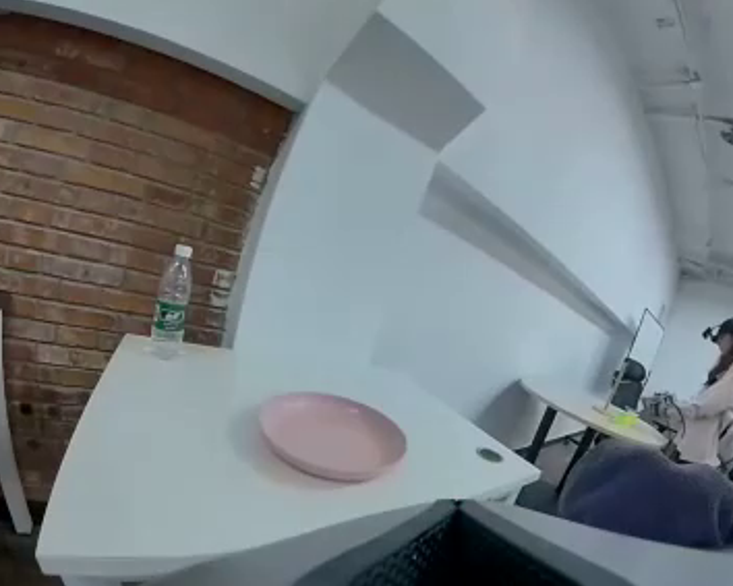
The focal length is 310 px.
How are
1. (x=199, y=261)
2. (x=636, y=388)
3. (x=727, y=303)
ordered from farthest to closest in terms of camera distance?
(x=727, y=303) → (x=636, y=388) → (x=199, y=261)

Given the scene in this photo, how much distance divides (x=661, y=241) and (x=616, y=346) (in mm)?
1428

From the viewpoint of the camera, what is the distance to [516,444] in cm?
207.1

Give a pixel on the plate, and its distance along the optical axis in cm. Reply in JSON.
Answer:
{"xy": [336, 437], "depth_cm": 51.6}

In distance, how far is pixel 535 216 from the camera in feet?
4.421

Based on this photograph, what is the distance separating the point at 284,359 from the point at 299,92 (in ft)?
2.304

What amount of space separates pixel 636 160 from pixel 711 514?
9.624 ft

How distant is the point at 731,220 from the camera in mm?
2095

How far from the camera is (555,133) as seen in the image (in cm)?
130.8

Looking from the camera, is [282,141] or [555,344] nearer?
[282,141]

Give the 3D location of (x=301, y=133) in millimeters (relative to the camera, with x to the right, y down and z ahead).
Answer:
(-173, -398, 787)

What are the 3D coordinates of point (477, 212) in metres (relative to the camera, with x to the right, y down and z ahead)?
(0.488, -0.384, 1.371)

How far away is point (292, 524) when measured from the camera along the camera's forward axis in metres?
0.302

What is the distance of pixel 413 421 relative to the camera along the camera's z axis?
0.669 metres

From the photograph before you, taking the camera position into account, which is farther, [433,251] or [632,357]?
[632,357]

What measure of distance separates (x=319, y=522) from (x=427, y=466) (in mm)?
246

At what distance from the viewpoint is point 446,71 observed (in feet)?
2.439

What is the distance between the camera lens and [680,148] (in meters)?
1.880
